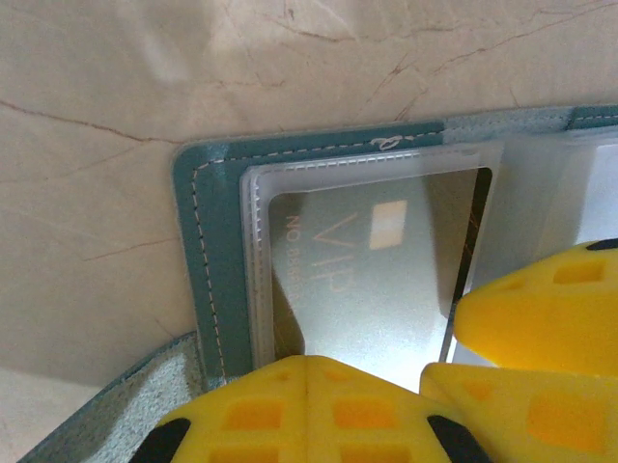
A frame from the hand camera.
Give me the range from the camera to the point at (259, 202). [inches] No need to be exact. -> 3 inches
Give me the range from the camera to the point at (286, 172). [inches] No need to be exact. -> 3 inches
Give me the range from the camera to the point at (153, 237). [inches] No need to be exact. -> 3 inches
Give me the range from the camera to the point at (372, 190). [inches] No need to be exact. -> 3 inches
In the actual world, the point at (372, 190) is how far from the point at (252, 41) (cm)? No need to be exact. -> 4 centimeters
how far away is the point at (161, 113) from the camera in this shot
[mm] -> 63 millimeters
